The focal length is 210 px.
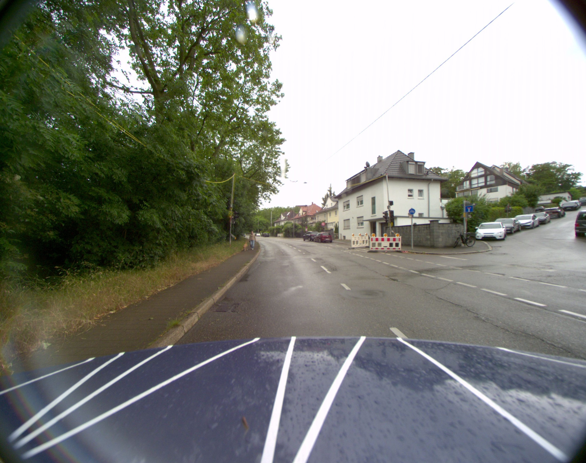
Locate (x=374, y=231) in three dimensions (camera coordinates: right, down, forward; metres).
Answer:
(10.24, -0.29, 26.22)

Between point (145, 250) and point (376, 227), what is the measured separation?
22376 mm

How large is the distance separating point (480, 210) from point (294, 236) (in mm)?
39784

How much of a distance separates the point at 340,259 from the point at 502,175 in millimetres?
62330

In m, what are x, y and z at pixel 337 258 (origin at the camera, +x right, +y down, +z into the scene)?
(2.55, 1.47, 12.02)

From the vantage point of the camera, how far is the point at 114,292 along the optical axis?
4300mm

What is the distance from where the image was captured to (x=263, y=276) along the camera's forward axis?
795cm

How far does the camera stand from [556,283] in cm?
573

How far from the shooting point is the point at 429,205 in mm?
25024

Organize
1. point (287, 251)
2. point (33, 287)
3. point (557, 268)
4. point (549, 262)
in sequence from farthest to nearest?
1. point (287, 251)
2. point (549, 262)
3. point (557, 268)
4. point (33, 287)

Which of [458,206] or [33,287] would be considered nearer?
[33,287]

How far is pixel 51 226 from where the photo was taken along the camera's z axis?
4.20 m

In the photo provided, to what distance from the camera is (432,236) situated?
1437 cm

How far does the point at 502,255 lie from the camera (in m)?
11.2

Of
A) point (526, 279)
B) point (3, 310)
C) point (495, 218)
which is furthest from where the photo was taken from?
point (495, 218)

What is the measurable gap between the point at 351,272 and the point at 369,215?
2024 cm

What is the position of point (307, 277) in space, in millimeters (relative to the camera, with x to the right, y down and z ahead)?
(491, 1611, 7677)

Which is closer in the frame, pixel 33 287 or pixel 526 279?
pixel 33 287

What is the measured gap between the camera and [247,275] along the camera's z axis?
8249 mm

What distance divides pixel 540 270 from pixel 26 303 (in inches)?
570

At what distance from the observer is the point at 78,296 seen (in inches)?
143

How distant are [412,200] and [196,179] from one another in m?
25.4

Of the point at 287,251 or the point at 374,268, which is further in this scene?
the point at 287,251
